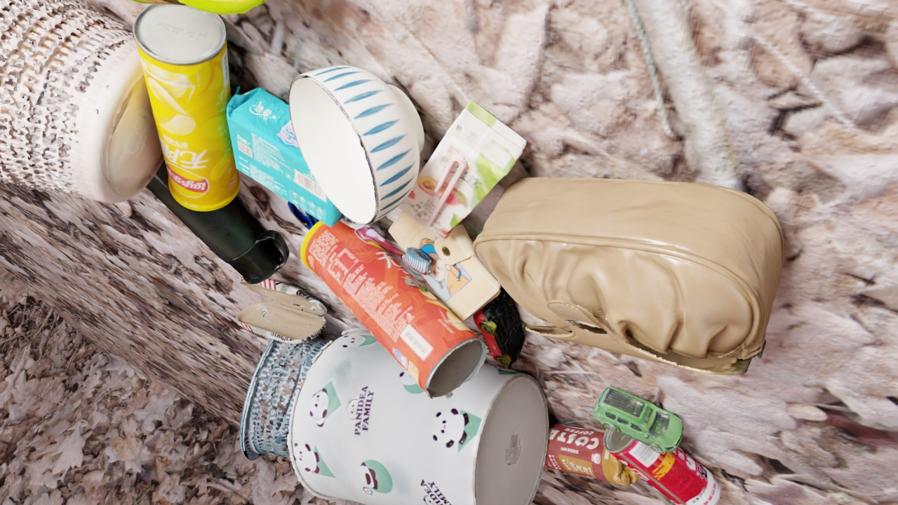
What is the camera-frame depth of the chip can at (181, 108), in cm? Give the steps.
Opposite edges: (177, 5), (196, 211)
Real size across the view: about 19.1 cm
Apparent size = sqrt((196 - 177)^2 + (211 - 5)^2) = 207 px
Focal length: about 640 px
Distance = focal length * real size / apparent size = 640 * 19.1 / 207 = 59.1 cm
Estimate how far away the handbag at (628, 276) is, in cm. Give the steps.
Opposite edges: (477, 235), (773, 302)
Real size across the view: about 21.1 cm
Apparent size = sqrt((773 - 477)^2 + (302 - 235)^2) = 303 px
Distance = focal length * real size / apparent size = 640 * 21.1 / 303 = 44.6 cm
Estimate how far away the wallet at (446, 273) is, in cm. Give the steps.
Opposite edges: (392, 213), (469, 317)
Real size across the view: about 11.8 cm
Apparent size = sqrt((469 - 392)^2 + (317 - 213)^2) = 129 px
Distance = focal length * real size / apparent size = 640 * 11.8 / 129 = 58.5 cm
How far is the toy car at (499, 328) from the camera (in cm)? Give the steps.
Opposite edges: (487, 303), (516, 360)
Real size across the view: about 6.5 cm
Apparent size = sqrt((516 - 487)^2 + (360 - 303)^2) = 64 px
Distance = focal length * real size / apparent size = 640 * 6.5 / 64 = 65.0 cm
